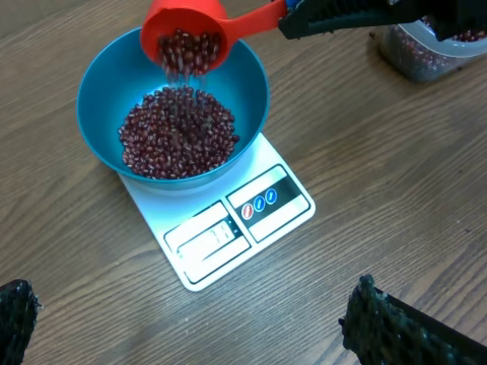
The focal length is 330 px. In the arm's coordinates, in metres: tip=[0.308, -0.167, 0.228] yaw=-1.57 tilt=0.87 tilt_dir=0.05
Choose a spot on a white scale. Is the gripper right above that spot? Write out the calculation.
White scale: pixel (225, 228)
Where the gripper would land: (209, 319)
Error right in the image: about 0.017 m
Error up in the image: about 0.083 m
Image right, in the arm's axes = (cos(yaw), sin(yaw)) = (cos(-1.57), sin(-1.57)) = (0.001, -1.000)
Image up, in the arm's axes = (-sin(yaw), cos(yaw)) = (1.000, 0.001)
Move = error right * image right + error up * image up = 0.017 * (0.001, -1.000) + 0.083 * (1.000, 0.001) = (0.083, -0.017) m
Target = tip + move = (0.308, -0.167) + (0.083, -0.017) = (0.391, -0.184) m
Distance to move = sqrt(0.083^2 + (-0.017)^2) = 0.085 m
Lined up (within 0.02 m)? 0.085 >= 0.02, so no
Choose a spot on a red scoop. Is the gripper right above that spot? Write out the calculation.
Red scoop: pixel (186, 35)
Where the gripper would land: (209, 319)
Error right in the image: about -0.012 m
Error up in the image: about 0.184 m
Image right, in the arm's axes = (cos(yaw), sin(yaw)) = (cos(-1.57), sin(-1.57)) = (0.001, -1.000)
Image up, in the arm's axes = (-sin(yaw), cos(yaw)) = (1.000, 0.001)
Move = error right * image right + error up * image up = -0.012 * (0.001, -1.000) + 0.184 * (1.000, 0.001) = (0.184, 0.012) m
Target = tip + move = (0.308, -0.167) + (0.184, 0.012) = (0.492, -0.155) m
Distance to move = sqrt(0.184^2 + 0.012^2) = 0.184 m
Lined up (within 0.02 m)? 0.184 >= 0.02, so no
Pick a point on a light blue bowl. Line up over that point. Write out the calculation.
Light blue bowl: pixel (98, 85)
Where the gripper would land: (209, 319)
Error right in the image: about -0.102 m
Error up in the image: about 0.203 m
Image right, in the arm's axes = (cos(yaw), sin(yaw)) = (cos(-1.57), sin(-1.57)) = (0.001, -1.000)
Image up, in the arm's axes = (-sin(yaw), cos(yaw)) = (1.000, 0.001)
Move = error right * image right + error up * image up = -0.102 * (0.001, -1.000) + 0.203 * (1.000, 0.001) = (0.203, 0.102) m
Target = tip + move = (0.308, -0.167) + (0.203, 0.102) = (0.511, -0.065) m
Distance to move = sqrt(0.203^2 + 0.102^2) = 0.227 m
Already lined up (within 0.02 m)? 0.227 >= 0.02, so no
